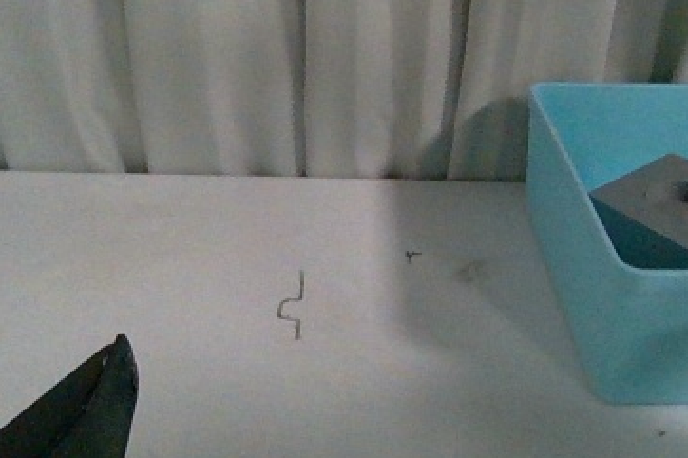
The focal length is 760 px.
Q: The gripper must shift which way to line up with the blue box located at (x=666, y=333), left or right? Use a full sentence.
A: Aligning the TCP with the blue box located at (x=666, y=333) requires a shift to the right.
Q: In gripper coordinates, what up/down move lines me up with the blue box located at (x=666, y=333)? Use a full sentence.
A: For the arm to point straight at the blue box located at (x=666, y=333), its up/down shift in the tool frame is 19.4 cm down.
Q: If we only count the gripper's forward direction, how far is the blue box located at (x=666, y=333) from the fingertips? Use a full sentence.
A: The approach-axis offset between the TCP and the blue box located at (x=666, y=333) is 22.9 cm.
